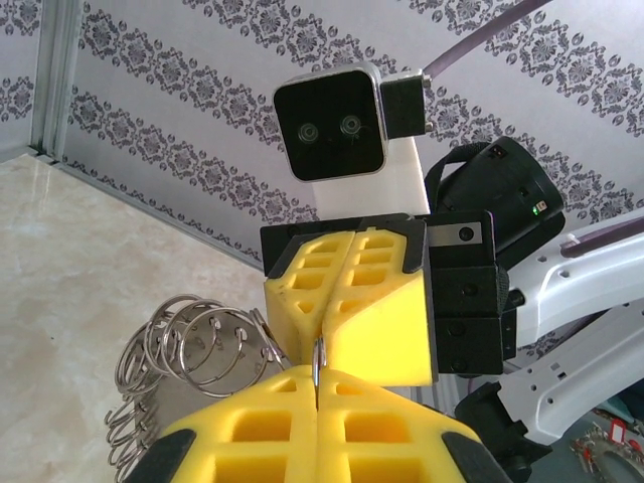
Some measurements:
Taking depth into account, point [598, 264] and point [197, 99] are 590 mm apart.
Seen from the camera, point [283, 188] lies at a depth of 688 mm.
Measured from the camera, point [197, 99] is 641 mm away.
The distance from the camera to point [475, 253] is 167 mm.
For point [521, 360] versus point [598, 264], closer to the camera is point [598, 264].
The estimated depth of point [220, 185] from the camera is 705 mm.
